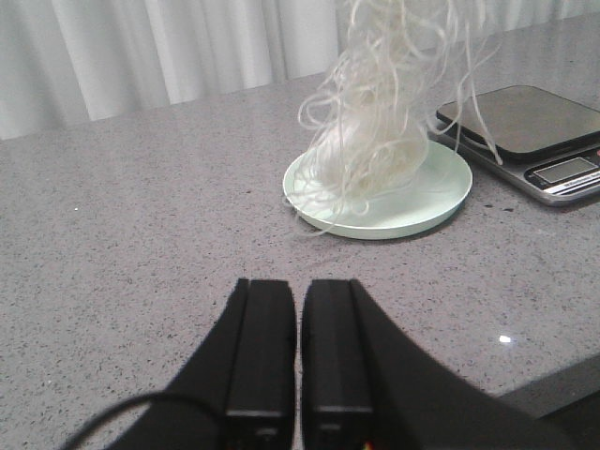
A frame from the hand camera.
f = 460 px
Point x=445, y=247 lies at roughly 0.387 m from the camera.
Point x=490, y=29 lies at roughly 0.912 m from the camera.
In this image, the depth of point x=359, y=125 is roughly 0.391 m.
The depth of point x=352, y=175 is 0.416 m.
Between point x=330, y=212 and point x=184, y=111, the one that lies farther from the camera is point x=184, y=111.
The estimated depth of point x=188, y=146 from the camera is 0.618 m.
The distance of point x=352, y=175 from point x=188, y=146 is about 0.287 m.
